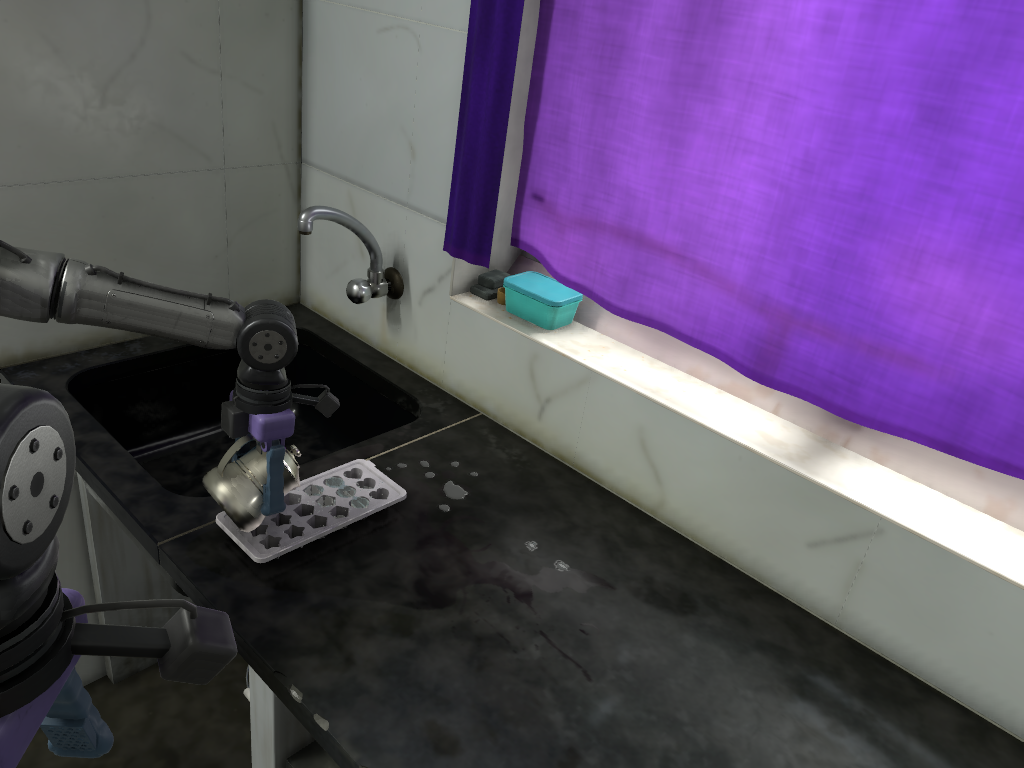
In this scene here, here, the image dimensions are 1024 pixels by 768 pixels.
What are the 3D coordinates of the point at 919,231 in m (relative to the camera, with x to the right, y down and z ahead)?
(0.466, -0.174, 0.908)

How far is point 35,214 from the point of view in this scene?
1304 mm

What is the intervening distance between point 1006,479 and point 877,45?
56.4 centimetres

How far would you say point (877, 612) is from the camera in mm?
1018

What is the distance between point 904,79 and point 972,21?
3.22 inches

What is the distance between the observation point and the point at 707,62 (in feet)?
3.41

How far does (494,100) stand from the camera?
1.21 metres

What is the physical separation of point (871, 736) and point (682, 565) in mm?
317

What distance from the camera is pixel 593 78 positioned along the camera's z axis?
3.769ft

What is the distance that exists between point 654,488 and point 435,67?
765 millimetres

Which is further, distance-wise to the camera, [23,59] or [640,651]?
[23,59]

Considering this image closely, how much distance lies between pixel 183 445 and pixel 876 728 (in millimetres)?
1290

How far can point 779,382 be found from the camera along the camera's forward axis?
3.548 ft

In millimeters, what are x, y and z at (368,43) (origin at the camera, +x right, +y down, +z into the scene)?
(-252, -598, 1395)

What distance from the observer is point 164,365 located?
150.8cm

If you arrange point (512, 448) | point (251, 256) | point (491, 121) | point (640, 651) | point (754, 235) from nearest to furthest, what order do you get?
point (640, 651) < point (754, 235) < point (491, 121) < point (512, 448) < point (251, 256)

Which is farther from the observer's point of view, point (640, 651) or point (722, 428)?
point (722, 428)

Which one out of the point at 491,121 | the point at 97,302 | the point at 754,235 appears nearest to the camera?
the point at 97,302

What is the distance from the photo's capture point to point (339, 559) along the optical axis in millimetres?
1053

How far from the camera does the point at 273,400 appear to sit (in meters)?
0.94

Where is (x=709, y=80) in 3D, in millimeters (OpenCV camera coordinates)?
(260, -400, 1047)

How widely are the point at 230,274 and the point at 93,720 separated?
1314 mm

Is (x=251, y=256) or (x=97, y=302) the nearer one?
(x=97, y=302)
